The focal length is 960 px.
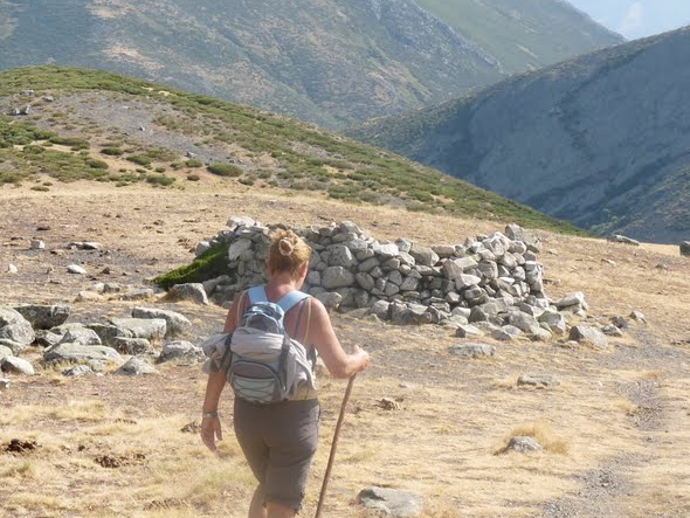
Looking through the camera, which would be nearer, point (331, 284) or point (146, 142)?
point (331, 284)

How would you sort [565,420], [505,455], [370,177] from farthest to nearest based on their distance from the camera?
[370,177] > [565,420] > [505,455]

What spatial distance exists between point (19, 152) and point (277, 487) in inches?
1700

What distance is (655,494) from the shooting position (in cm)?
1139

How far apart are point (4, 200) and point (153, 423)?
26508mm

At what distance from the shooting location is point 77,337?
56.0 ft

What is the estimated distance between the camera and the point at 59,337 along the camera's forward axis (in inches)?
690

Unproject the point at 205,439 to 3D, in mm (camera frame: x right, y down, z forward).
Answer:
(-1032, 1336, 7321)

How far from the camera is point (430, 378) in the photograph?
17811 millimetres

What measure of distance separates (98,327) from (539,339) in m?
9.99

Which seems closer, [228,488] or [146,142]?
[228,488]

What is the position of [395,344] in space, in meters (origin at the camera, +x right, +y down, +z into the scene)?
(1.07, 1.79, 20.29)

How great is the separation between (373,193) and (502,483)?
3441 centimetres

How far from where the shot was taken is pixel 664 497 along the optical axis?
11.2 m

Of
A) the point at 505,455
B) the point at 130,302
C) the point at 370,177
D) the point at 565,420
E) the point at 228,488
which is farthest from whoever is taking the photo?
the point at 370,177

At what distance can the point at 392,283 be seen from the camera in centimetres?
2311

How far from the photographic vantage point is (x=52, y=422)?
41.6ft

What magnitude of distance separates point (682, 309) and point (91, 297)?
16.4 meters

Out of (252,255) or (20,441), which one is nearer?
(20,441)

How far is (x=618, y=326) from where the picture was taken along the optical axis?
80.2 feet

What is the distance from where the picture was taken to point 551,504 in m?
10.8

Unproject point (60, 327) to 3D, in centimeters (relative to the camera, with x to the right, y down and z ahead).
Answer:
(-529, 128, 1847)

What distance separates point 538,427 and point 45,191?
30346 millimetres
